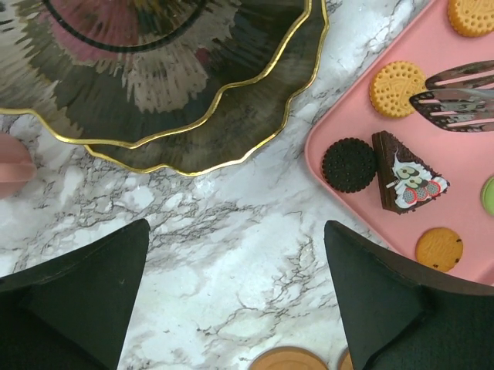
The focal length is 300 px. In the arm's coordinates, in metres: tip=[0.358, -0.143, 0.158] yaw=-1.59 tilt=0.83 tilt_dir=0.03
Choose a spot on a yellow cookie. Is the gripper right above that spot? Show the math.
Yellow cookie: pixel (400, 80)
Going straight down, the gripper lands at: (249, 201)
Error right in the picture ≈ 0.132 m
Error up in the picture ≈ 0.108 m
Picture right, in the arm's axes = (cos(yaw), sin(yaw)) = (cos(-1.59), sin(-1.59)) = (-0.019, -1.000)
Picture up, in the arm's axes = (-sin(yaw), cos(yaw)) = (1.000, -0.019)
Move = error right · picture right + error up · picture up = 0.132 · (-0.019, -1.000) + 0.108 · (1.000, -0.019) = (0.105, -0.134) m
Goal = tip + move = (0.358, -0.143) + (0.105, -0.134) = (0.463, -0.277) m
Distance to move = √(0.105² + (-0.134)²) = 0.170 m
Lined up (within 0.02 m)? 0.170 ≥ 0.02, so no
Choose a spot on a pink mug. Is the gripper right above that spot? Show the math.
Pink mug: pixel (18, 169)
Going straight down, the gripper lands at: (249, 201)
Error right in the picture ≈ -0.169 m
Error up in the picture ≈ 0.030 m
Picture right, in the arm's axes = (cos(yaw), sin(yaw)) = (cos(-1.59), sin(-1.59)) = (-0.019, -1.000)
Picture up, in the arm's axes = (-sin(yaw), cos(yaw)) = (1.000, -0.019)
Move = error right · picture right + error up · picture up = -0.169 · (-0.019, -1.000) + 0.030 · (1.000, -0.019) = (0.033, 0.168) m
Goal = tip + move = (0.358, -0.143) + (0.033, 0.168) = (0.391, 0.025) m
Distance to move = √(0.033² + 0.168²) = 0.171 m
Lined up (within 0.02 m)? 0.171 ≥ 0.02, so no
